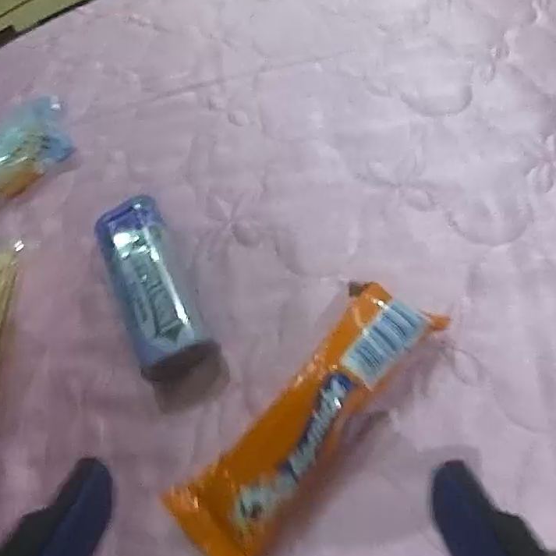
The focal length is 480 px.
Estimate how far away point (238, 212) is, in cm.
20.1
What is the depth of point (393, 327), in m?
0.149
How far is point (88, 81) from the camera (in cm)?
27.4
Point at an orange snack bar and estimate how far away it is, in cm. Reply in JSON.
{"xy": [309, 423], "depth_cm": 14.4}
